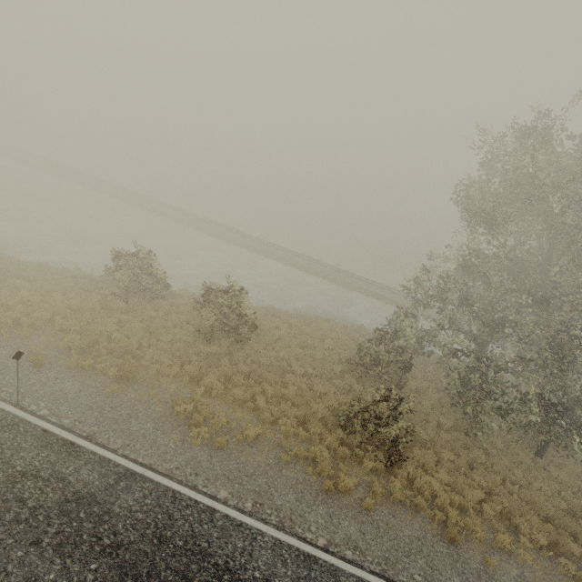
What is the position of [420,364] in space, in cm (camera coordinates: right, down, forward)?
(925, 523, 2078)

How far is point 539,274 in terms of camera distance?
1433cm

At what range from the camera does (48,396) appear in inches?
365

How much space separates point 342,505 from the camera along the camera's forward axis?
9055 millimetres

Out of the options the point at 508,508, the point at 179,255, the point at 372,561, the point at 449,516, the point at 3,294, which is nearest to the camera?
the point at 372,561

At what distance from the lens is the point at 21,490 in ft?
21.9

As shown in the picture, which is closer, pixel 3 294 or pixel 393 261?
pixel 3 294

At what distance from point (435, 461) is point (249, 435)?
7.66 m

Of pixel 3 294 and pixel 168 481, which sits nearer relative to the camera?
pixel 168 481

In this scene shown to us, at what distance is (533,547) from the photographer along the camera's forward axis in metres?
9.82

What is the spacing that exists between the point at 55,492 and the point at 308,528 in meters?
6.43

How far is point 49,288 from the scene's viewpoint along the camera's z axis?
14047 millimetres

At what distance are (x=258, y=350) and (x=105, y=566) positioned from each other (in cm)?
1007

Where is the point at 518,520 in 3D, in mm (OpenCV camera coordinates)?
(8103, 8168, 10352)

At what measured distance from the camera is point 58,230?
912 inches

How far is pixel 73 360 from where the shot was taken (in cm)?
1048

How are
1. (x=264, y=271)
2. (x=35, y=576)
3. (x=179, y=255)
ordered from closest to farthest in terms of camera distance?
(x=35, y=576)
(x=179, y=255)
(x=264, y=271)

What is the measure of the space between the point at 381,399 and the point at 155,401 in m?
8.24

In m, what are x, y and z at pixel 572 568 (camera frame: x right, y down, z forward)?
(8.86, 8.75, 9.16)

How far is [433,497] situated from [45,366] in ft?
47.8

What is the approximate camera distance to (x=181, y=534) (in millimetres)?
6887

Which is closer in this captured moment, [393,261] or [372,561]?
[372,561]
